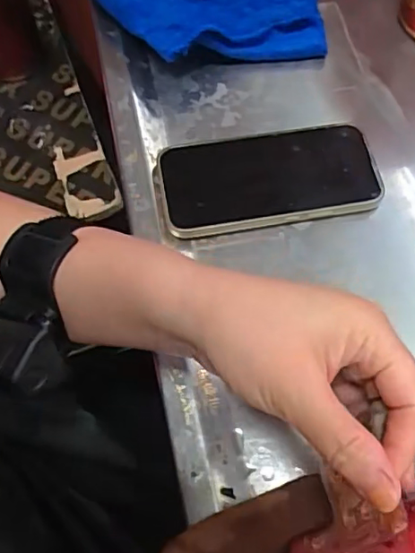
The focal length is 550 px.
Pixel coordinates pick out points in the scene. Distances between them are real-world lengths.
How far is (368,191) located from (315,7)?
0.658ft

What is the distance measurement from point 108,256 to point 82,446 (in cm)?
18.0

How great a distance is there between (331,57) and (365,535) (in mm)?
380

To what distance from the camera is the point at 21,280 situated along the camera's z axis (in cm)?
29.9

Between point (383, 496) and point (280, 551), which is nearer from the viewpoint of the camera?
point (383, 496)

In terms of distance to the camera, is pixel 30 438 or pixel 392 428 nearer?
pixel 392 428

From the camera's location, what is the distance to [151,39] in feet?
1.396

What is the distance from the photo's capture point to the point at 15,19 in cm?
64.9

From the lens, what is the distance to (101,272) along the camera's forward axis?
0.288m

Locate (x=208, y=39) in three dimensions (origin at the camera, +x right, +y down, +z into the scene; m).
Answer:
(0.002, -0.183, 0.428)

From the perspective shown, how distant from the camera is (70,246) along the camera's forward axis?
0.981ft

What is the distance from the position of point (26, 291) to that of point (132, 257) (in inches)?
2.42

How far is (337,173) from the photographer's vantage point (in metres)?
0.395

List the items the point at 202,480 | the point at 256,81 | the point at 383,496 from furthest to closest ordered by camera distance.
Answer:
the point at 256,81
the point at 202,480
the point at 383,496

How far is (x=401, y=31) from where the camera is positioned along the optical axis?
1.559 feet

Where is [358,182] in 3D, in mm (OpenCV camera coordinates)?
(108, -67, 385)

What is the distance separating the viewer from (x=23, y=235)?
301mm

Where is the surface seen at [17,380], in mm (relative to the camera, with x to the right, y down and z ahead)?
(-90, 50, 276)

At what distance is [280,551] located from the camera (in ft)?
0.871

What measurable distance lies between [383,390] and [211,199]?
196 millimetres

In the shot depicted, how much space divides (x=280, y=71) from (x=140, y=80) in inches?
4.48

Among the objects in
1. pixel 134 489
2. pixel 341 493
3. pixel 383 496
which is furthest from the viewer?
pixel 134 489

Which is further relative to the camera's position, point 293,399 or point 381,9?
point 381,9
